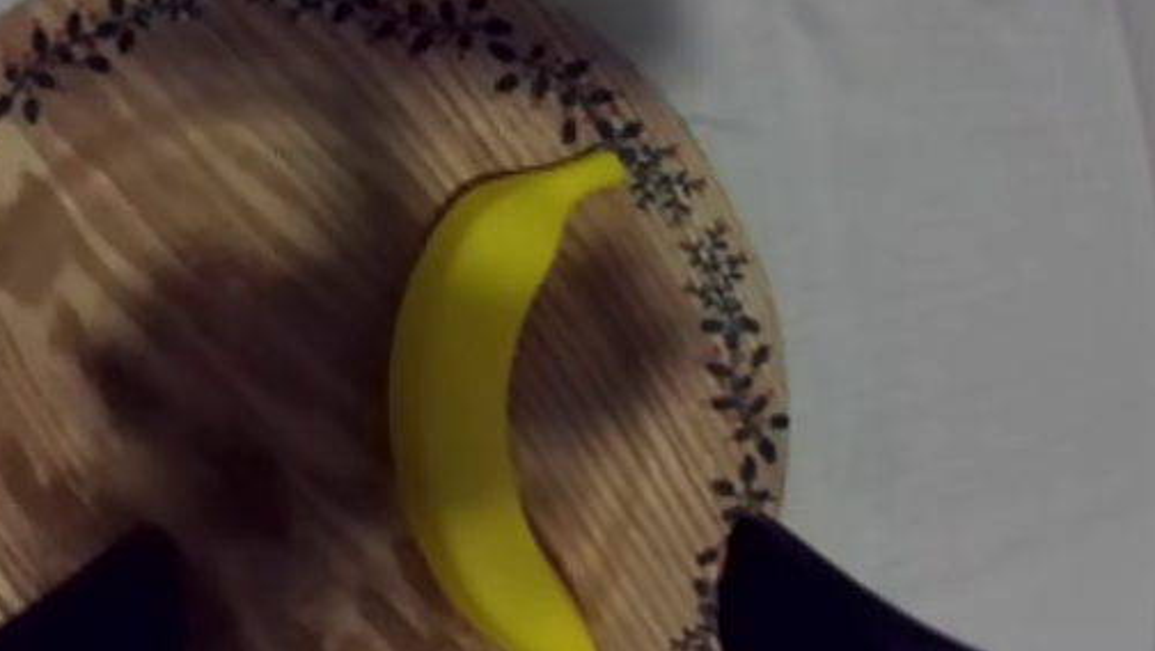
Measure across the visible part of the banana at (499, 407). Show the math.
Physical size ≈ 12.4 cm
Opposite edges: (485, 635), (514, 173)
Size in the image = √((514 - 485)² + (635 - 173)²) = 463 px
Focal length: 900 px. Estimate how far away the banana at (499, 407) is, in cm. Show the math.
Depth = focal length · physical size / size in the image = 900 · 12.4 / 463 = 24.1 cm
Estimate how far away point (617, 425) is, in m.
0.261
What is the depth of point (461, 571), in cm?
22.4
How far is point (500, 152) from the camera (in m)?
0.247
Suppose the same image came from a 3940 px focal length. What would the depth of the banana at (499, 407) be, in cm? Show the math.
Depth = focal length · physical size / size in the image = 3940 · 12.4 / 463 = 105.5 cm
